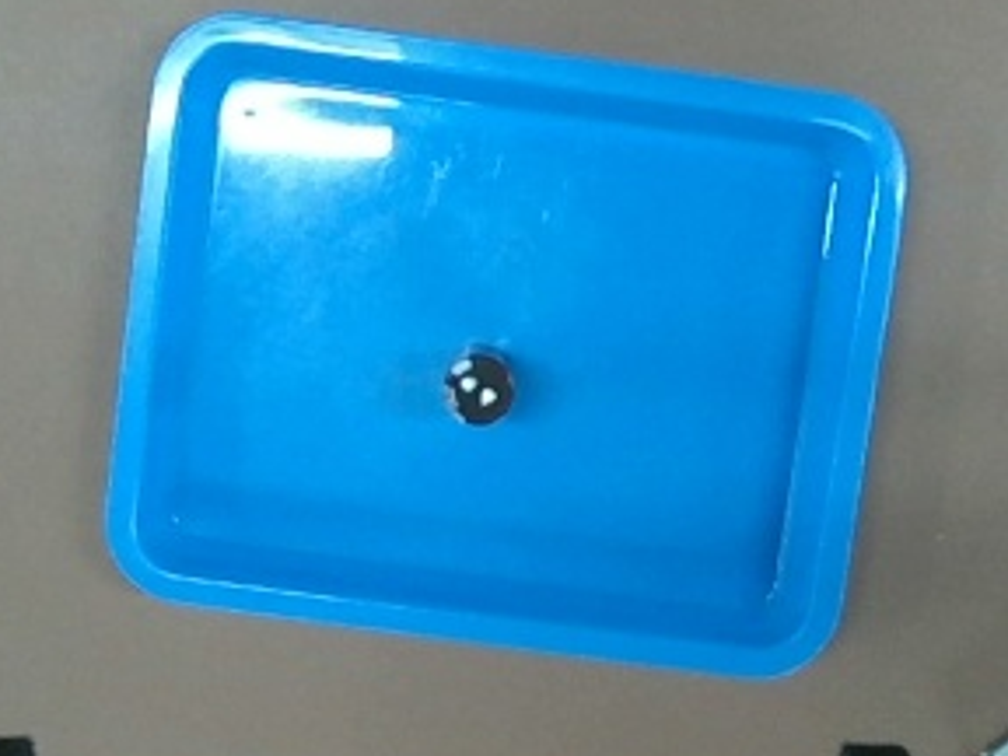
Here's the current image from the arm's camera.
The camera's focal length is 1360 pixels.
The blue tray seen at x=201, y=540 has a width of 33.3 centimetres.
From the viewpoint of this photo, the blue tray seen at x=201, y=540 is 62.9 centimetres away.
